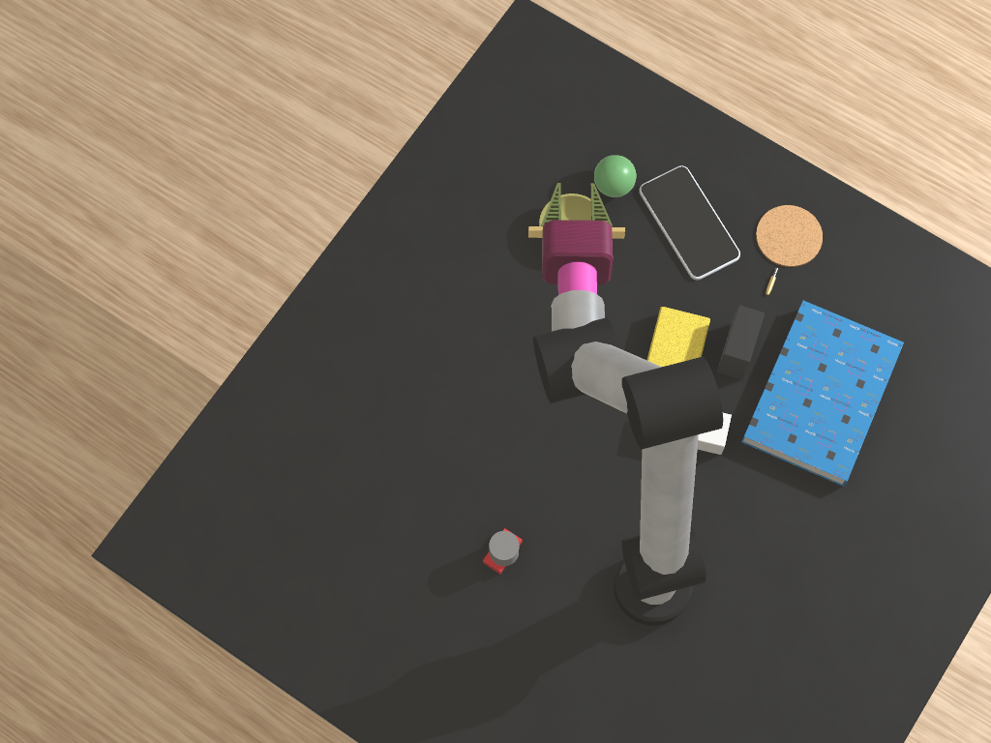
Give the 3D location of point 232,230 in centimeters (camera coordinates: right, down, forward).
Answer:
(-48.3, -25.9, 300.5)

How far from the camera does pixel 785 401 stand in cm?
209.6

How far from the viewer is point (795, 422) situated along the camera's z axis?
82.17 inches

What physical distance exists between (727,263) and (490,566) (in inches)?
20.36

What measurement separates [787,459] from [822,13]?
1345 millimetres

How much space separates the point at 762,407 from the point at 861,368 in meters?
0.142

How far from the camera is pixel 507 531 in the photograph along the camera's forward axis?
6.625 feet

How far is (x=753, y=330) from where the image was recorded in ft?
6.826

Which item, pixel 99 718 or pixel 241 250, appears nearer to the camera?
pixel 99 718

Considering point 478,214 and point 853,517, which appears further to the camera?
point 478,214

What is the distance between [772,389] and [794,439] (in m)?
0.071

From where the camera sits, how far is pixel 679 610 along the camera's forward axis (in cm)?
200.4

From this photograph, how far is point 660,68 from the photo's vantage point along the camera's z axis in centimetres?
310.6

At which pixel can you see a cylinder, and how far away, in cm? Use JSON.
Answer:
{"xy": [503, 548], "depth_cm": 201.3}

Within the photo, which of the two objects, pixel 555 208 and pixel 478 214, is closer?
pixel 555 208

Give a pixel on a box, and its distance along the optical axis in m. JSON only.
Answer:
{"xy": [740, 341], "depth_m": 2.076}

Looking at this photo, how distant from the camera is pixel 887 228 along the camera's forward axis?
86.65 inches

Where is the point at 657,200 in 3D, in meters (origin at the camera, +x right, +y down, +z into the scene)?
(0.219, -0.231, 2.208)

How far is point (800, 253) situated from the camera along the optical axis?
218.6 centimetres
